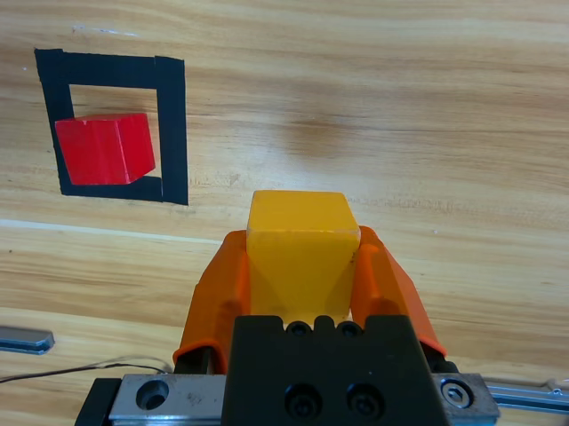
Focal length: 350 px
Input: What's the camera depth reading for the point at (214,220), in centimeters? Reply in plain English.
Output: Around 27 centimeters.
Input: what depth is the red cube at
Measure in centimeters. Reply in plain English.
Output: It's about 21 centimeters away.
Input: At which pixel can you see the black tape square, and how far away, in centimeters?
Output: (173,124), 24 centimeters
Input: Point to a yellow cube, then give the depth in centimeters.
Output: (295,253), 12 centimeters
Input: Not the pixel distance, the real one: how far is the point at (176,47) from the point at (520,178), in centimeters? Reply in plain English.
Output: Just about 25 centimeters.
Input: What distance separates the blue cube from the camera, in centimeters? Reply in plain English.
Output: I can't find the blue cube in this picture.
